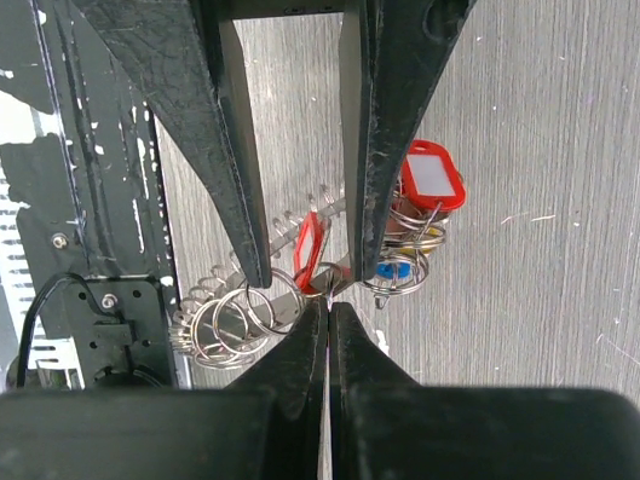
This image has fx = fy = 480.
1. What's the depth of the point at (363,224) in this frame? A rough figure will do. Tell me briefly.
Approximately 121 millimeters.
2. Tell me the distance from the viewpoint to the point at (58,64). A rough figure will do. Tell me briefly.
313 millimeters or so.
3. What depth does the camera see the point at (165,279) at? A rough figure will do. Tell me briefly.
Close to 352 millimeters.
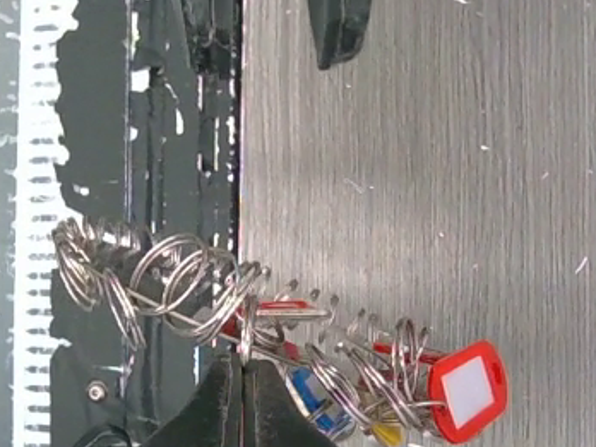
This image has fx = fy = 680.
4. What's the depth of the point at (586,28) in this frame? A rough figure will do. Tell me briefly.
Approximately 360 millimeters.
5. Tell me the distance from the viewpoint to the point at (542,406). A rough figure will do. Tell me briefly.
341 millimeters or so.
6. What depth does the camera see the point at (528,314) at? A rough figure will do. Tell me briefly.
Close to 347 millimeters.
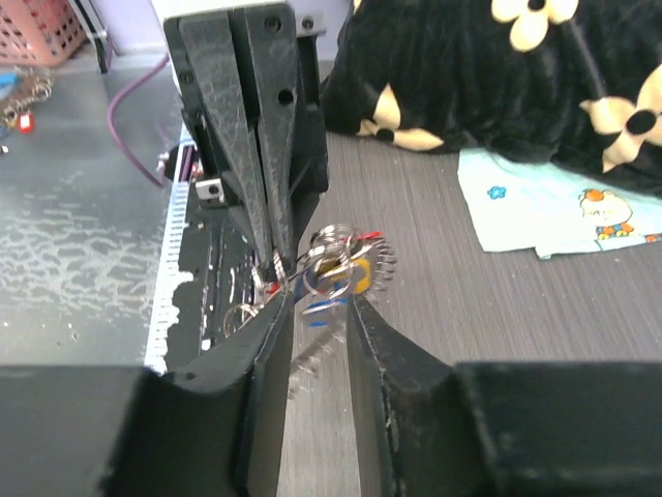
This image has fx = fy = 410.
7. What's the depth of the point at (153,120) in this frame? A rough figure will do. Tell me briefly.
Approximately 698 millimeters.
8. Tell me the distance from the viewpoint to the point at (166,226). A rough figure will do. Tell me briefly.
587 millimeters or so.
9. What depth does the camera see the point at (636,181) at? A rough figure will do. Tell me briefly.
Close to 574 millimeters.
